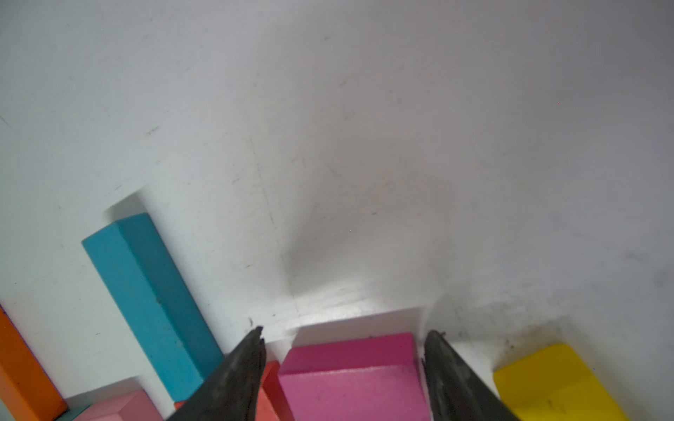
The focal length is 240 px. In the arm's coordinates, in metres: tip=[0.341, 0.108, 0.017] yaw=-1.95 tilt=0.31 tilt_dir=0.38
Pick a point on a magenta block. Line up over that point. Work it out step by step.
Magenta block: pixel (350, 376)
Where the gripper would land: (342, 324)
Gap right in the picture ≈ 0.006 m
Gap up in the picture ≈ -0.009 m
Picture right, in the arm's axes = (cos(yaw), sin(yaw)) = (cos(-1.95), sin(-1.95)) = (-0.370, -0.929)
Picture up, in the arm's axes = (-sin(yaw), cos(yaw)) = (0.929, -0.370)
Move = gap right × picture right + gap up × picture up = 0.006 × (-0.370, -0.929) + (-0.009) × (0.929, -0.370) = (-0.011, -0.002) m
New position = tip + move = (0.341, 0.108) + (-0.011, -0.002) = (0.330, 0.106) m
Distance to move = √((-0.011)² + (-0.002)²) = 0.011 m
Lined up before the move (within 0.02 m)? 0.011 < 0.02, so yes
